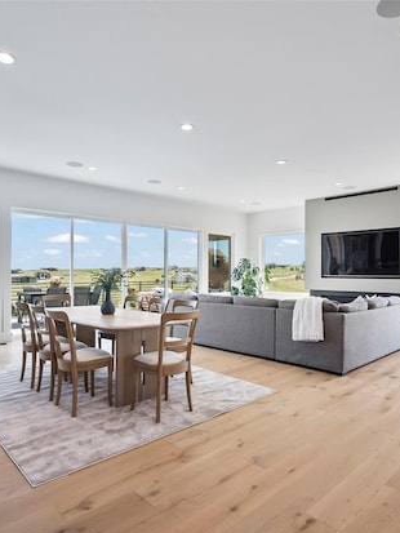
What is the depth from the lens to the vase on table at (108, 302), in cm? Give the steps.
Edges: (108, 289), (108, 315)
True size parallel to the image plane ≈ 26.7 cm
Size in the image = 315 - 289 = 26 px
Focal length ≈ 360 px
Depth = focal length * true size / size in the image = 360 * 26.7 / 26 = 369.7 cm
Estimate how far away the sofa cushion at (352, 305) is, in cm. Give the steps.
Edges: (338, 307), (368, 302)
True size parallel to the image plane ≈ 35.8 cm
Size in the image = sqrt((368 - 338)^2 + (307 - 302)^2) = 30 px
Depth = focal length * true size / size in the image = 360 * 35.8 / 30 = 429.6 cm
